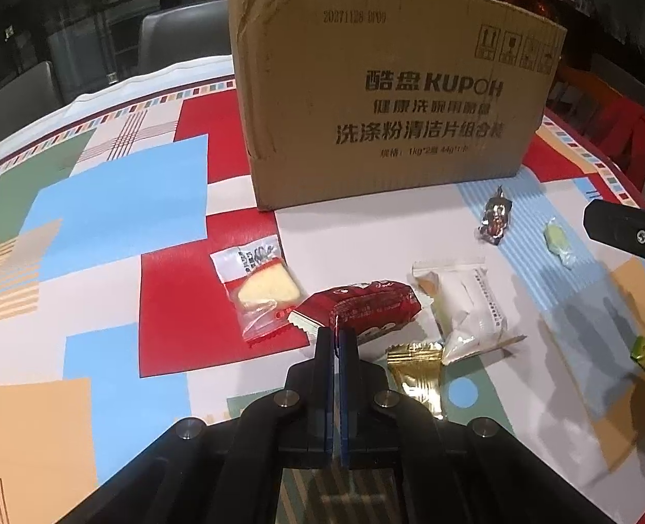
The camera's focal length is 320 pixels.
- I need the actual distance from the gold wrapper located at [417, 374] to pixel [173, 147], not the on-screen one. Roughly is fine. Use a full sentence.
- The direct distance between the gold wrapper located at [417, 374] and pixel [173, 147] works out to 29 cm.
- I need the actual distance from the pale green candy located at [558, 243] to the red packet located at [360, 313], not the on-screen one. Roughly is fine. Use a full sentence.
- The direct distance between the pale green candy located at [558, 243] and the red packet located at [360, 313] works out to 18 cm.
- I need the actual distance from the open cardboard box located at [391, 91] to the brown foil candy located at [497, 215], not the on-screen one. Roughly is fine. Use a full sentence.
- The direct distance between the open cardboard box located at [391, 91] and the brown foil candy located at [497, 215] works out to 11 cm.
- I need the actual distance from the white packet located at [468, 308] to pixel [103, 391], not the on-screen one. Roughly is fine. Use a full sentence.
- The direct distance between the white packet located at [468, 308] and pixel [103, 391] works out to 20 cm.
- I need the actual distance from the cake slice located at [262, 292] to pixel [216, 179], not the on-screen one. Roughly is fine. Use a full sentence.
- The direct distance between the cake slice located at [262, 292] and pixel [216, 179] works out to 12 cm.
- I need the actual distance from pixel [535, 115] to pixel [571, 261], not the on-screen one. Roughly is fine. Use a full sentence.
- The direct distance between pixel [535, 115] and pixel [571, 261] works out to 12 cm.
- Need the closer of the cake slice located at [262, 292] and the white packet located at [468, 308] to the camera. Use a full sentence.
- Between the white packet located at [468, 308] and the cake slice located at [262, 292], the nearer to the camera turns out to be the white packet.
